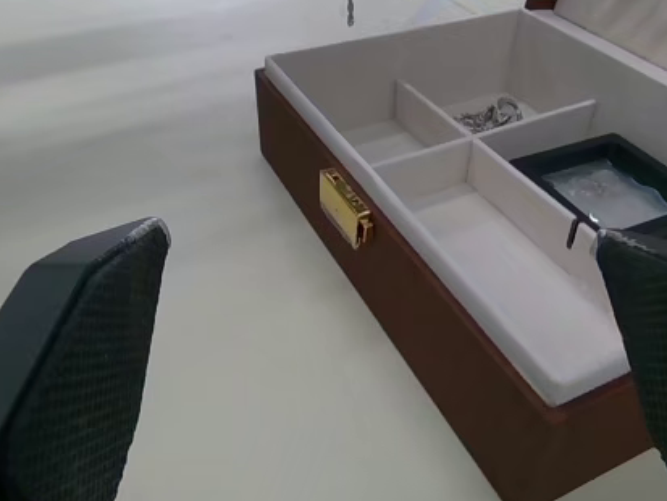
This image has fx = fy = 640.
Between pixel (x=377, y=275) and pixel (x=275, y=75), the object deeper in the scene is pixel (x=275, y=75).
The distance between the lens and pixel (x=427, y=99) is 14.1 inches.
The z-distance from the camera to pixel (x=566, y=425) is 6.6 inches.
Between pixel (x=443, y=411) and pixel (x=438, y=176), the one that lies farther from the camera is pixel (x=438, y=176).
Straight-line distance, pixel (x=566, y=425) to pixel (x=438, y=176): 6.2 inches.
